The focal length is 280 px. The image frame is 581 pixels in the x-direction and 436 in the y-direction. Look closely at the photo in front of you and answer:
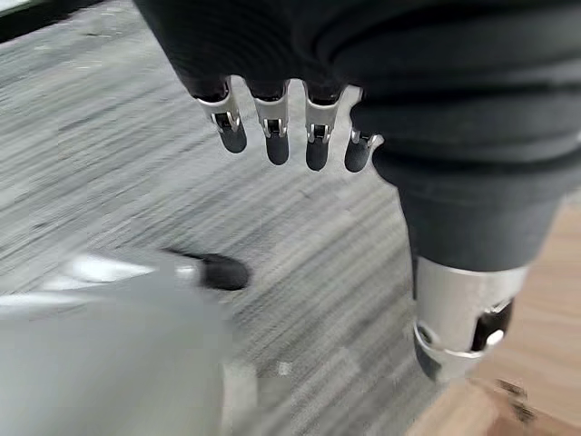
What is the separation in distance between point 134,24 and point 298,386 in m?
0.831

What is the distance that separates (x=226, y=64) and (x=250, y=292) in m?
0.559

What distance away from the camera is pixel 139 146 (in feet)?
1.851

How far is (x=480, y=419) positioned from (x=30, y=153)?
3.626ft

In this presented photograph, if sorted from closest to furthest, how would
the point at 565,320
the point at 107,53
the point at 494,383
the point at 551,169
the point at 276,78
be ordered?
the point at 551,169 < the point at 276,78 < the point at 565,320 < the point at 107,53 < the point at 494,383

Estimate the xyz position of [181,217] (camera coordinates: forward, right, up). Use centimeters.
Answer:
(57.5, -23.3, 3.2)

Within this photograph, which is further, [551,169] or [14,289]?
[14,289]

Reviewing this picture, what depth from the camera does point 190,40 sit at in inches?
2.81

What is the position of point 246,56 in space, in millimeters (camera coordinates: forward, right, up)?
(75, -13, 46)

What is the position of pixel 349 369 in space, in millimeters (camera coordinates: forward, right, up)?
(663, 124, -315)

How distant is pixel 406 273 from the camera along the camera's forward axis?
734mm

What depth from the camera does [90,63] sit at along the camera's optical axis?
0.552 meters

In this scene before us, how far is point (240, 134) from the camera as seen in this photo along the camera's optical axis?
0.162 metres

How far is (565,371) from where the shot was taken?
504 millimetres

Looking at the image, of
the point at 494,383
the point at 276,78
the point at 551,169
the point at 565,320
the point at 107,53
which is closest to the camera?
the point at 551,169

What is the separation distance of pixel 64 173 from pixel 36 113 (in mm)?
119

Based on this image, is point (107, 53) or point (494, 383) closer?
point (107, 53)

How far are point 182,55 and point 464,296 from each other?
99 mm

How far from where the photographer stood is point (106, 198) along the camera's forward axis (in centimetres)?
54.0

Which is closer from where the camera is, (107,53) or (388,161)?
(388,161)

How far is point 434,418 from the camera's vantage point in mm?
681

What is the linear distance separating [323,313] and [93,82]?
665mm

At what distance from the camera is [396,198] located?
0.742 m
